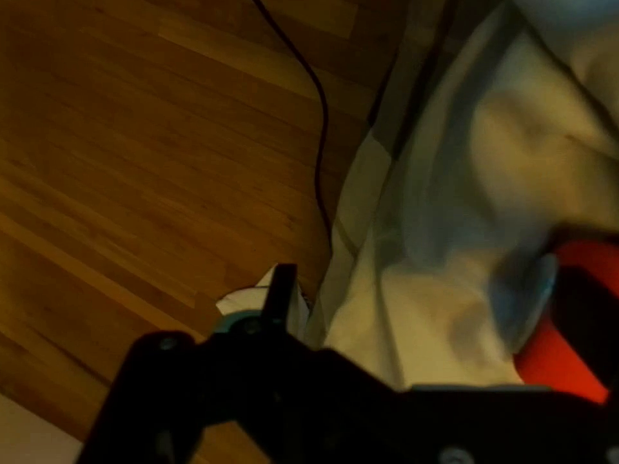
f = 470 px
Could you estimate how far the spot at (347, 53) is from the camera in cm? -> approximately 87.2 cm
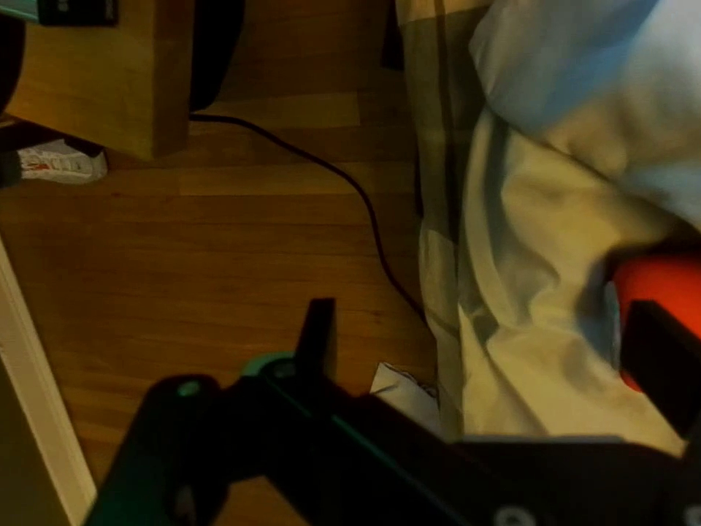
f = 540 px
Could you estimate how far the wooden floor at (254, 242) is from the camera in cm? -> approximately 118.2 cm
